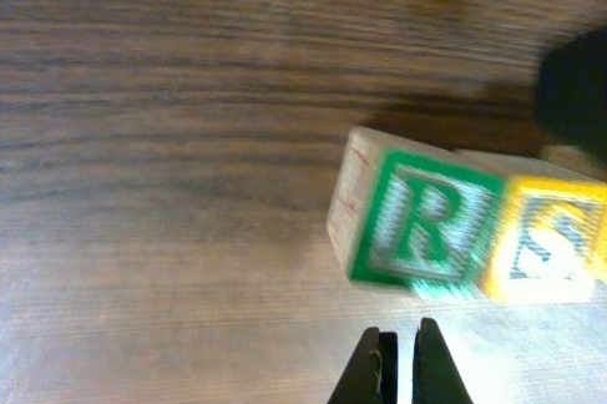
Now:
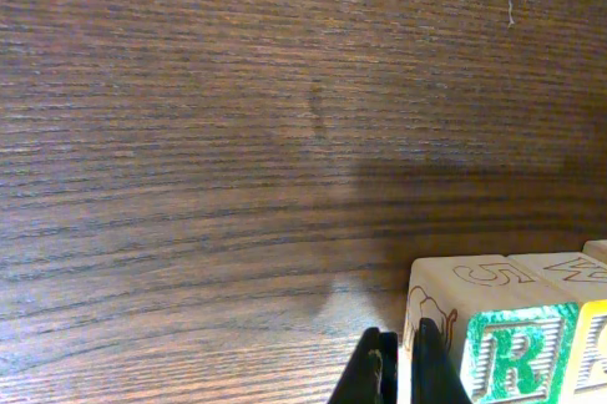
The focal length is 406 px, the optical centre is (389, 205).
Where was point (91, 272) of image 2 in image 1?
[42, 111]
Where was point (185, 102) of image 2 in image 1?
out of view
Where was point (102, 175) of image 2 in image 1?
[49, 4]
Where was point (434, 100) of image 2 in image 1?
out of view
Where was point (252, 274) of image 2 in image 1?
[209, 133]
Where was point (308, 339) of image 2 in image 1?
[269, 211]
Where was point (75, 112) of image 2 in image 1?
out of view
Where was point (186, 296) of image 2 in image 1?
[141, 149]
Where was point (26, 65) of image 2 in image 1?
out of view
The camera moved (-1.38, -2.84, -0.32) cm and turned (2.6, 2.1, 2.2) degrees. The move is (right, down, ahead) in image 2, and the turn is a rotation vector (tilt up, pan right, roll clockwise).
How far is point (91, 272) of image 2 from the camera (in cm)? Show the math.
Same point in image 1: (42, 111)
Lens distortion: small
With the camera's turn undone = (42, 111) rotated by (-2.6, -2.1, -2.2) degrees = (16, 141)
Parallax in y = 141 - 272 = -131 px
Pixels from centre = 141 - 205 = -64 px
Depth = (focal length * move down - pixels from centre * move ahead) / parallax = (406 * (-2.84) - (-64) * (-0.32)) / (-131) = (-1153.04 - 20.48) / (-131) = -1173.52 / (-131) = 9.0 cm
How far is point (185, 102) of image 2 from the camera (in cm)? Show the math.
Same point in image 1: out of view, so can't triangulate
Depth by eye ≈ 8.7 cm
